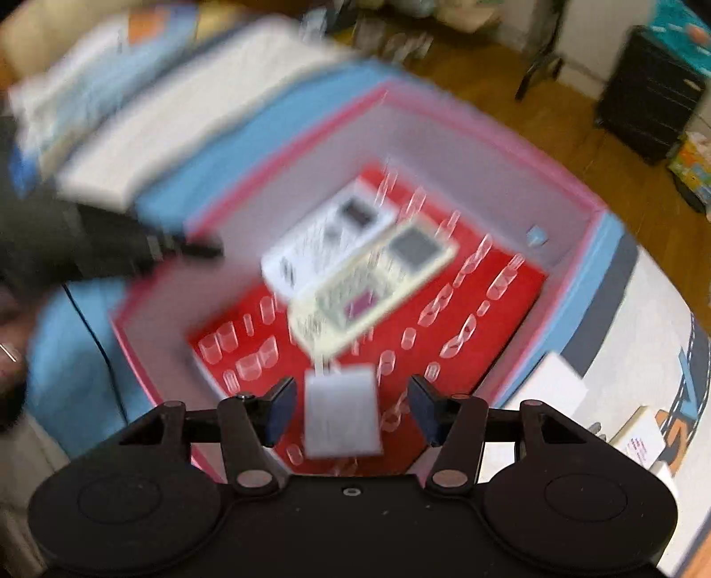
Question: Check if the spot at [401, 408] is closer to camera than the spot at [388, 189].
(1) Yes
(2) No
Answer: 1

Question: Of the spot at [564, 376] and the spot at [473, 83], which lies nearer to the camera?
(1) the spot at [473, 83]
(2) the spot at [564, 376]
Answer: 2

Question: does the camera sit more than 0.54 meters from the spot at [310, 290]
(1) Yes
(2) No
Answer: 2

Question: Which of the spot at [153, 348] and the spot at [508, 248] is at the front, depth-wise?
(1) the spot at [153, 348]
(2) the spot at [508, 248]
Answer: 1

